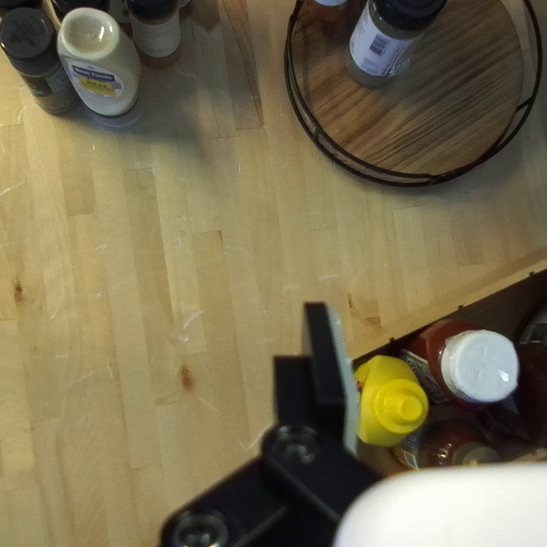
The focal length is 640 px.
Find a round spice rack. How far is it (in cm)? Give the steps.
Position in the image: (412, 130)
Endpoints: (287, 93), (536, 93)
Apparent size = 536 - 287 = 249 px
Real size ≈ 24.6 cm
Depth = focal length * real size / apparent size = 640 * 24.6 / 249 = 63.2 cm
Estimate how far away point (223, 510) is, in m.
0.107
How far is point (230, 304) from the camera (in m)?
0.603
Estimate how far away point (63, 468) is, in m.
0.581
